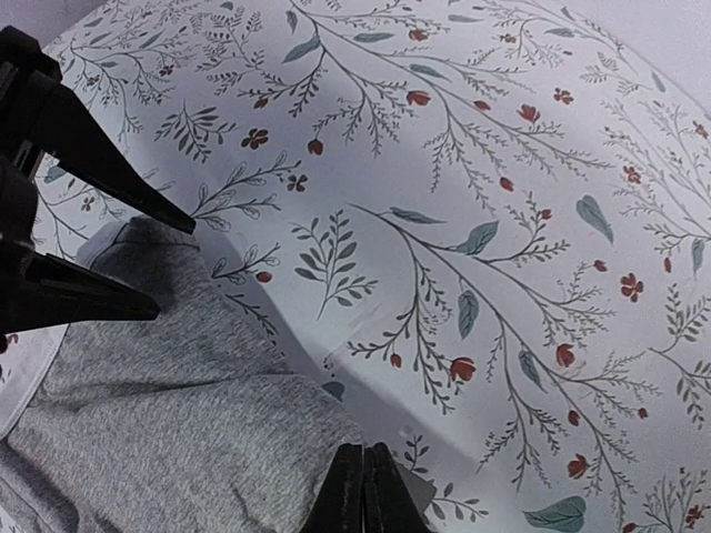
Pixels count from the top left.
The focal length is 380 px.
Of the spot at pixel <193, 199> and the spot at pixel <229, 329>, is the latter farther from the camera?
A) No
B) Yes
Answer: A
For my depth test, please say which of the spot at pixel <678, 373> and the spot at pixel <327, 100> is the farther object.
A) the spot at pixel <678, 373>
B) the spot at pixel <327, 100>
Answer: B
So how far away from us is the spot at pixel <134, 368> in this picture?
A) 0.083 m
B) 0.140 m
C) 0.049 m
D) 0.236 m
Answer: B
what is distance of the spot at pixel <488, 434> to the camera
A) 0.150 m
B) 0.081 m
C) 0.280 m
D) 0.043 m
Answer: A
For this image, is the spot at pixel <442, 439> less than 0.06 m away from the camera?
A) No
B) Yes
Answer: A
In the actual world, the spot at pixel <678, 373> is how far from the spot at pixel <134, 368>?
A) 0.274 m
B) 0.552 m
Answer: A
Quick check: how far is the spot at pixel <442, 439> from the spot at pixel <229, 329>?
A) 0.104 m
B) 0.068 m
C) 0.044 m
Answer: A
